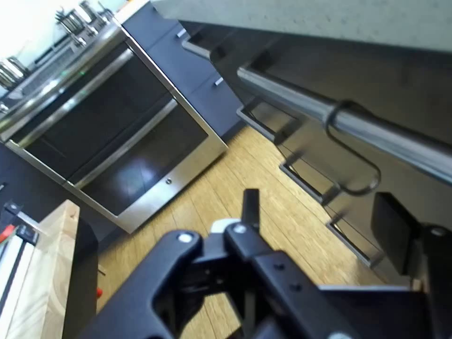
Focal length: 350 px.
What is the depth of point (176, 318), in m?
0.101
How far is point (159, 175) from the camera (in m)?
1.821
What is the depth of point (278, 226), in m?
1.313
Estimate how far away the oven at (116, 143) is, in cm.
165.3
